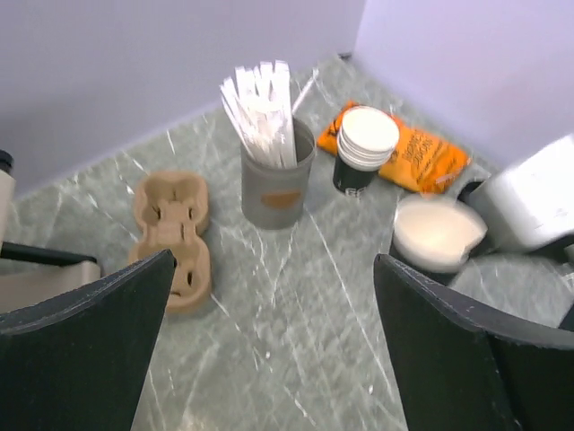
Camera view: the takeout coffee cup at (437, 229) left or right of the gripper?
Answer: right
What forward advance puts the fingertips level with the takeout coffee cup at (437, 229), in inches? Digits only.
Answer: 5.6
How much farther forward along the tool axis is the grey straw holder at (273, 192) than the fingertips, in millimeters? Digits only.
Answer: 259
